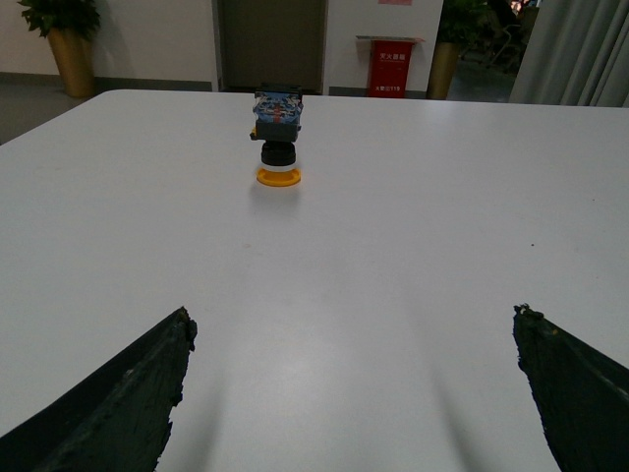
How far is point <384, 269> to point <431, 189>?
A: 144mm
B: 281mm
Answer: A: 144mm
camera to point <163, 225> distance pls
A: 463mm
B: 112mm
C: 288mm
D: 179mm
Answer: C: 288mm
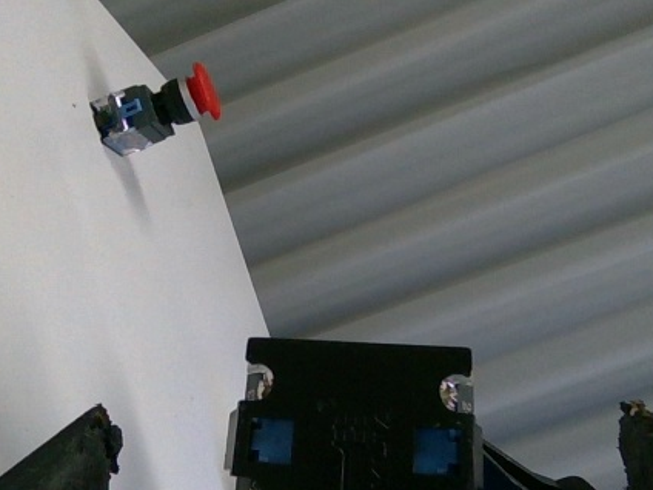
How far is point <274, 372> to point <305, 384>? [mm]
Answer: 6mm
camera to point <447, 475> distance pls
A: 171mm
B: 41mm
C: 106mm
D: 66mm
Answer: C: 106mm
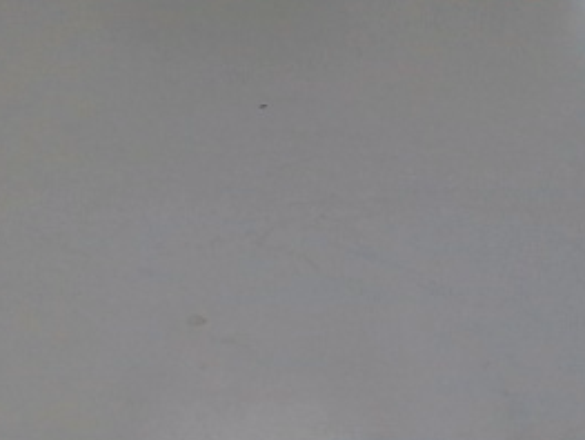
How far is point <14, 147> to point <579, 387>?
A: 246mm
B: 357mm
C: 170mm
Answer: A: 246mm
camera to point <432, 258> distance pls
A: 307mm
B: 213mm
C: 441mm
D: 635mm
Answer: A: 307mm
